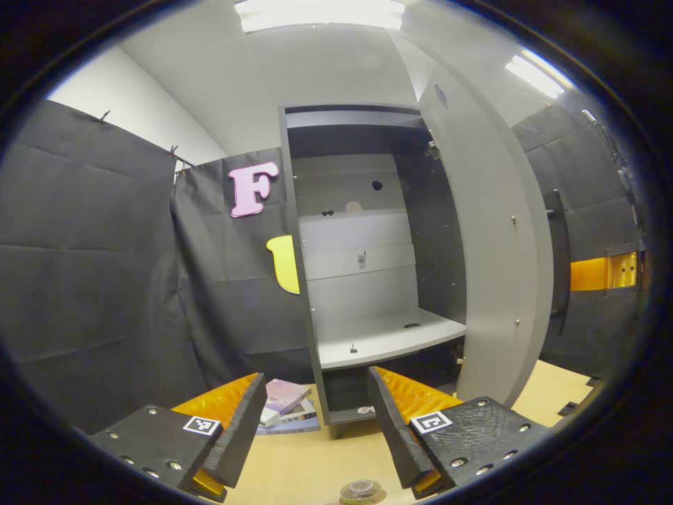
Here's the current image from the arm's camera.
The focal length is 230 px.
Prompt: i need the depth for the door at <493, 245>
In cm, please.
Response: 18.1

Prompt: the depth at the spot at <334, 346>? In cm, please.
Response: 25.8

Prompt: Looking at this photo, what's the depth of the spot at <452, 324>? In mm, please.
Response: 262

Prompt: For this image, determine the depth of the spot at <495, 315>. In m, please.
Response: 0.178

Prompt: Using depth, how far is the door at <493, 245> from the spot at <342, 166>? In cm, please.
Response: 29.8

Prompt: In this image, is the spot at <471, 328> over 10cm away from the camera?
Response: Yep

